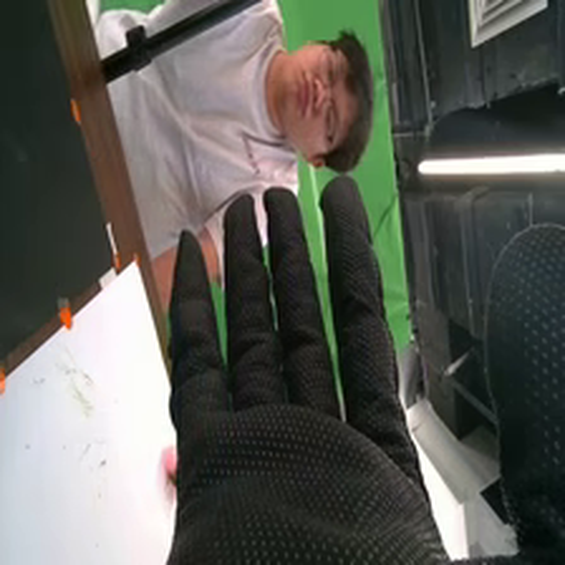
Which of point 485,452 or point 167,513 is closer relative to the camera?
point 167,513

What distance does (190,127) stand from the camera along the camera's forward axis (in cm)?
67.9

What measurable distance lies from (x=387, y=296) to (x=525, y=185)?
94.9cm

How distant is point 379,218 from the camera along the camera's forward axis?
1.477 meters

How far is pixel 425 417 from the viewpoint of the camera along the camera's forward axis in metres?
3.085

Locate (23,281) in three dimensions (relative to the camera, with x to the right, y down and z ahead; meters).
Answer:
(-0.203, 0.000, 0.220)

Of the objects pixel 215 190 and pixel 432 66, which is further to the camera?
pixel 432 66

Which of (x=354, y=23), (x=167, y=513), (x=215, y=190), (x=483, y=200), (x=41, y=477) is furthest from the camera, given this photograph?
(x=483, y=200)

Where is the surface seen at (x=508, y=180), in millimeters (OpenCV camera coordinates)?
(1385, -351, 1751)

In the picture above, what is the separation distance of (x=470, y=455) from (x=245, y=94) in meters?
2.976

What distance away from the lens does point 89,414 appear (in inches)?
10.39

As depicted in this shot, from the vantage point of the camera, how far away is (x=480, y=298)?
2035 mm

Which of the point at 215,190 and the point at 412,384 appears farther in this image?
the point at 412,384

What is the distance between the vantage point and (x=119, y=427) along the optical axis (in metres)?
0.310

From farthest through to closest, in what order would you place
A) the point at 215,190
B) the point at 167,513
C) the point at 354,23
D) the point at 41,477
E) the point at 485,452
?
the point at 485,452, the point at 354,23, the point at 215,190, the point at 167,513, the point at 41,477

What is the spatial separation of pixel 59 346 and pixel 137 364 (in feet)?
0.447

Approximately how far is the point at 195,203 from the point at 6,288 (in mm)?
523

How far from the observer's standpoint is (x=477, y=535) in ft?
8.198

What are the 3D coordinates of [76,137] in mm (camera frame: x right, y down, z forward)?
(-244, -95, 331)

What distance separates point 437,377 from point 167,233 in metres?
2.937

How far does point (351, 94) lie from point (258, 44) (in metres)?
0.231

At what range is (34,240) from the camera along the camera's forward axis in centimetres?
23.8

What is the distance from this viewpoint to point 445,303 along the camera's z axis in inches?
92.64
